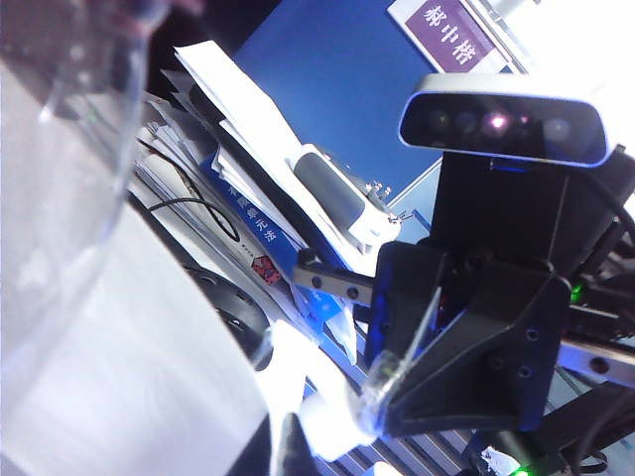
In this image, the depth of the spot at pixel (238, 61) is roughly sixty-eight centimetres.
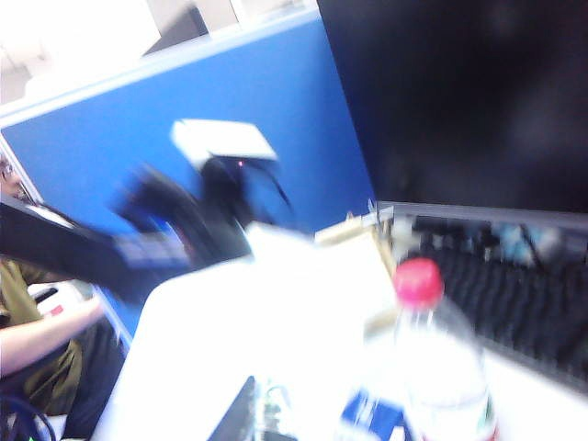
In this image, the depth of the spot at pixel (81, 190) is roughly sixty-five centimetres.
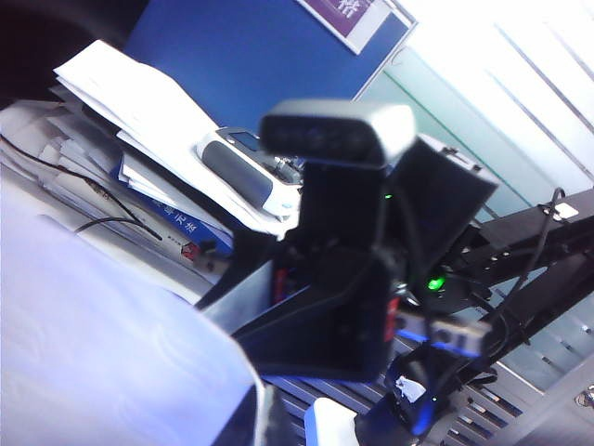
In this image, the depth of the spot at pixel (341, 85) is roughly seventy centimetres.
